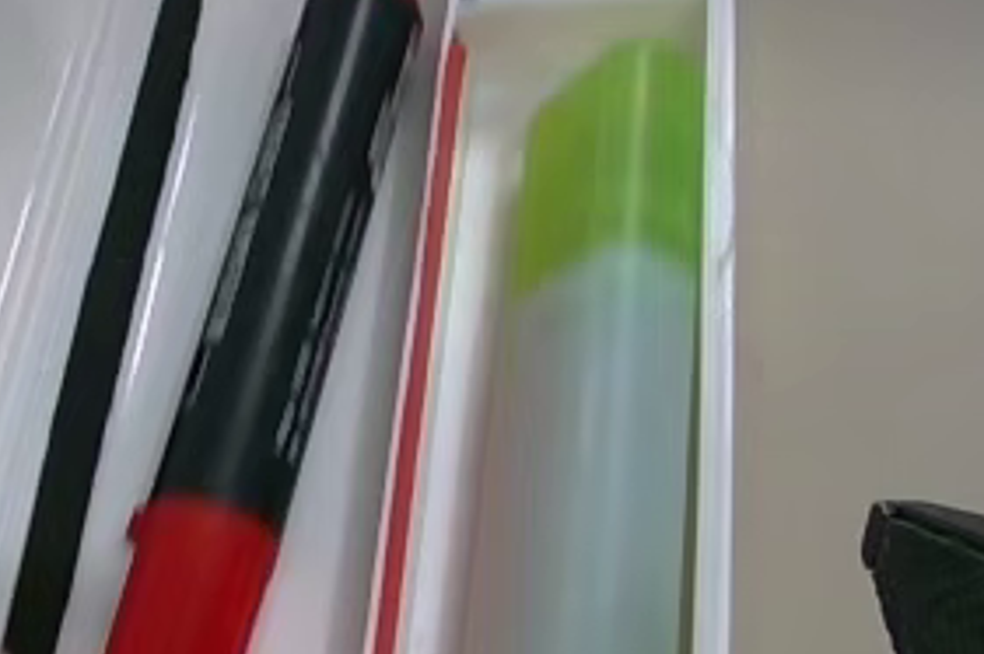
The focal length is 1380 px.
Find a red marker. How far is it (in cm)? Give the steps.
Position in the image: (211, 533)
Endpoints: (202, 351), (319, 388)
Span in the image = √((319 − 202)² + (388 − 351)²) = 123 px
True span ≈ 1.5 cm
Distance = focal length × true span / span in the image = 1380 × 1.5 / 123 = 16.8 cm
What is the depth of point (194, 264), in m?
0.18
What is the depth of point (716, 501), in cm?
14.6
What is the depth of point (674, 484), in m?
0.14
